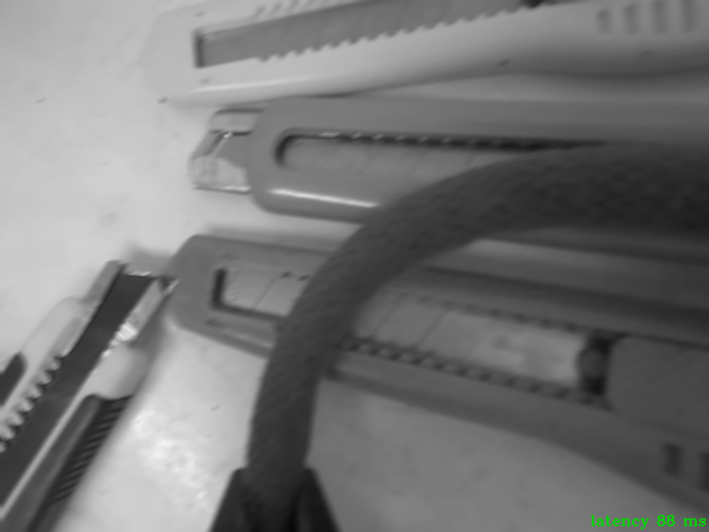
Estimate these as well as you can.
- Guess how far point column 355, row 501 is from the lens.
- Approx. 98 millimetres
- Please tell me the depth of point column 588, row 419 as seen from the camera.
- Approx. 80 millimetres
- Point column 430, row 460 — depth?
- Approx. 100 millimetres
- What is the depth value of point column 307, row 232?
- Approx. 101 millimetres
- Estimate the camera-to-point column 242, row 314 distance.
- Approx. 87 millimetres
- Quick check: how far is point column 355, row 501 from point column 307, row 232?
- Approx. 63 millimetres
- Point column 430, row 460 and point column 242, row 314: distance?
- Approx. 55 millimetres
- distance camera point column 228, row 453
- Approx. 97 millimetres
